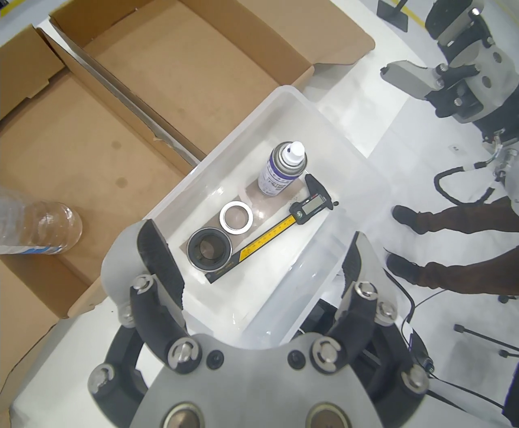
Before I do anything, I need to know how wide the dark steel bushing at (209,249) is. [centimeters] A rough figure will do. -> 5 cm.
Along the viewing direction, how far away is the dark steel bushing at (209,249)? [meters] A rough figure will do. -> 0.24 m.
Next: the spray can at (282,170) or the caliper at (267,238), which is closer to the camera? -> The spray can.
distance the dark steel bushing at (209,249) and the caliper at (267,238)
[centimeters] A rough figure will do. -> 9 cm.
